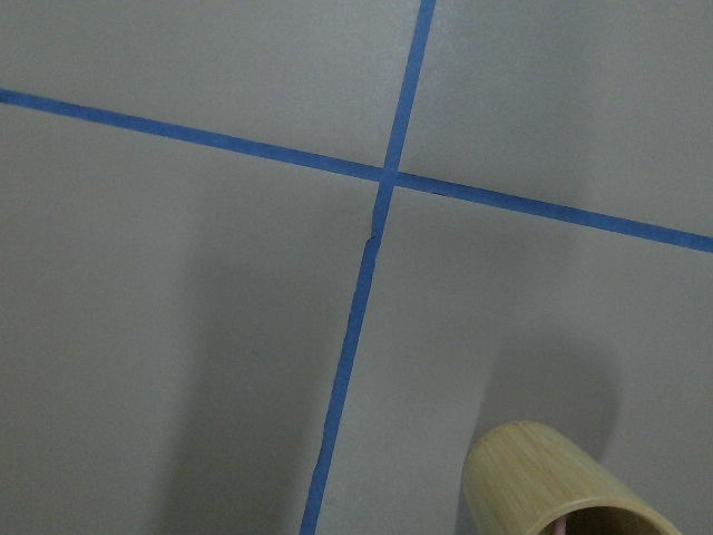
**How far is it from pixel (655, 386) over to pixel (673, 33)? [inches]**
9.3 in.

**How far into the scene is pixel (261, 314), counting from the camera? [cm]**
35.2 cm.

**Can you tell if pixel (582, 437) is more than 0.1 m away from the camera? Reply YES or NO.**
YES.

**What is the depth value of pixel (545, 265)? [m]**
0.344 m.

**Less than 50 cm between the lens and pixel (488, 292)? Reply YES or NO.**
YES.

